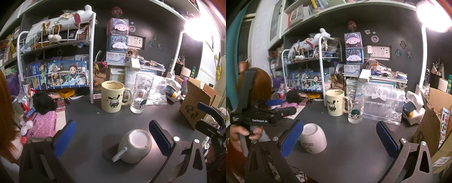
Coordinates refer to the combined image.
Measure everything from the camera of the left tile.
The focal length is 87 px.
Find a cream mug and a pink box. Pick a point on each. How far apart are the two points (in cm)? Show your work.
Cream mug: at (112, 97), depth ≈ 27.9 cm
Pink box: at (42, 125), depth ≈ 17.9 cm
Difference across the image ≈ 21.9 cm
Depth difference = 27.9 − 17.9 = 10.0 cm
Straight-line distance = √(difference across the image² + depth difference²) = √(21.9² + 10.0²) = 24.1 cm
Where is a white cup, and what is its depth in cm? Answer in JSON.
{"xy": [134, 146], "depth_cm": 14.0}
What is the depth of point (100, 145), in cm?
20.1
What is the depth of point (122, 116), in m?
0.302
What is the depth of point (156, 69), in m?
0.403
